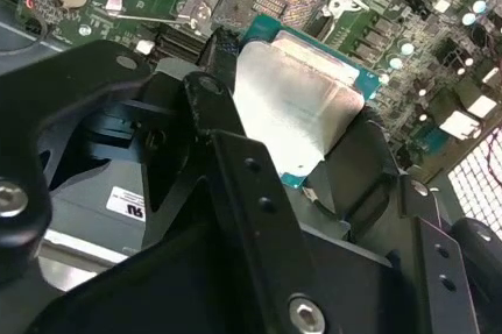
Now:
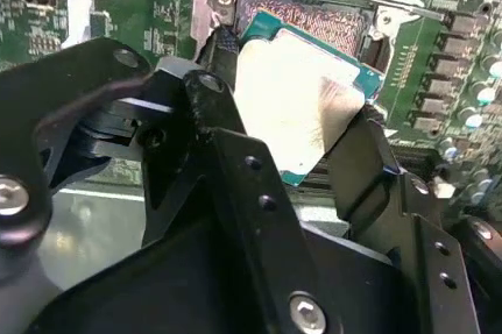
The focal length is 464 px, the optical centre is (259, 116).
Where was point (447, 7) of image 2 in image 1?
[377, 10]
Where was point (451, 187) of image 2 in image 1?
hidden
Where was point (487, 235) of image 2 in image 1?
on the gripper
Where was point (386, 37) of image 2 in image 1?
[332, 16]
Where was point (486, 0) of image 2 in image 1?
[402, 15]
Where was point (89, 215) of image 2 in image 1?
hidden
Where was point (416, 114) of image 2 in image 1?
hidden
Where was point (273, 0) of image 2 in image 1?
out of view
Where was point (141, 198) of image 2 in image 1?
hidden
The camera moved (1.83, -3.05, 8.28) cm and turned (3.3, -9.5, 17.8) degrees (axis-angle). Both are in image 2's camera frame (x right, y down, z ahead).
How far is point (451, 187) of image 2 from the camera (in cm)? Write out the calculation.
Same point in image 1: hidden, so can't triangulate
Estimated depth: about 23.3 cm
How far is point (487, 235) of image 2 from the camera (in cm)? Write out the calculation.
Same point in image 1: it moves with the camera, so can't triangulate
Estimated depth: about 11.1 cm
